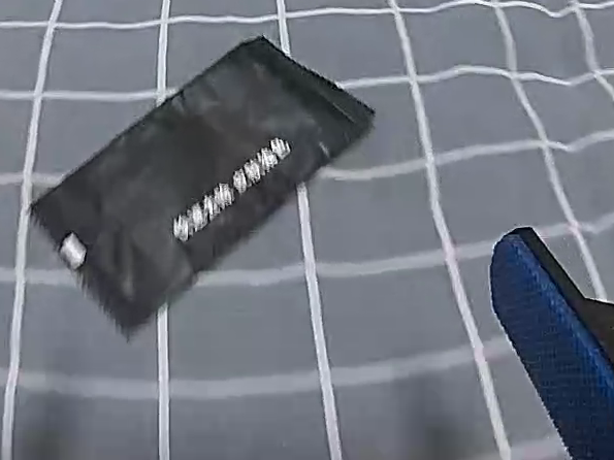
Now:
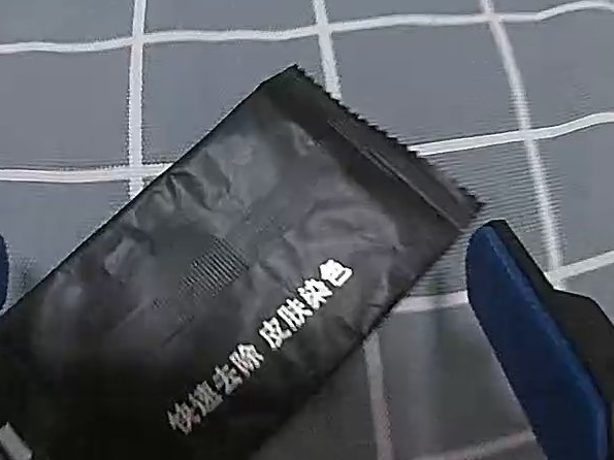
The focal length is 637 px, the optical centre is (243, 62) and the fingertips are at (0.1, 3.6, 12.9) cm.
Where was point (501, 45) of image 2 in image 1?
[399, 27]
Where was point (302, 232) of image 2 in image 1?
[260, 125]
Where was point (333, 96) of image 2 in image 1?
[286, 54]
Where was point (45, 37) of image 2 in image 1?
[102, 20]
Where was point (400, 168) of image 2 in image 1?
[327, 94]
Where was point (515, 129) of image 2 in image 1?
[404, 75]
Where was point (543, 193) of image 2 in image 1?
[421, 113]
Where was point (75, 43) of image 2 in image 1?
[122, 23]
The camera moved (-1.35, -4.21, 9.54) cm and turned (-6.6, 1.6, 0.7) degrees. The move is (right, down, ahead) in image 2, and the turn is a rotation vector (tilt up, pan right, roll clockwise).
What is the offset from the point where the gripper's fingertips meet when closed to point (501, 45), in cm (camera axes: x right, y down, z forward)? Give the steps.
Match in image 1: (399, 27)
Lens distortion: too large to triangulate
Estimated depth ≈ 16.9 cm
Right of the camera ≈ 7.2 cm
Down from the camera ≈ -0.5 cm
Offset = (right, down, depth) − fingertips = (7.2, -0.5, 16.9) − (0.1, 3.6, 12.9) = (7.1, -4.1, 4.0) cm
Would closing now pinch that exact spot? no
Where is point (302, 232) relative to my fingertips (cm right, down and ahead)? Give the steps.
Match in image 1: (260, 125)
Lens distortion: small
Without the rotation = (260, 125) rotated by (6.6, -1.6, -0.7) degrees = (242, 51)
Disparity in y = 51 − 232 = -181 px
Pixels from centre = 51 − 62 = -11 px
Depth = (focal length × move down − pixels from centre × move ahead) ÷ disparity = (637 × (-4.21) − (-11) × 9.54) ÷ (-181) = (-2681.77 − (-104.94)) ÷ (-181) = -2576.83 ÷ (-181) = 14.2 cm
Right of the camera = (x − centre x) × depth ÷ focal length = (302 − 243) × 14.2 ÷ 637 = 1.3 cm
Down from the camera = (y − centre y) × depth ÷ focal length = (232 − 62) × 14.2 ÷ 637 = 3.8 cm
Offset = (right, down, depth) − fingertips = (1.3, 3.8, 14.2) − (0.1, 3.6, 12.9) = (1.2, 0.2, 1.3) cm
Would closing now pinch that exact spot? maybe
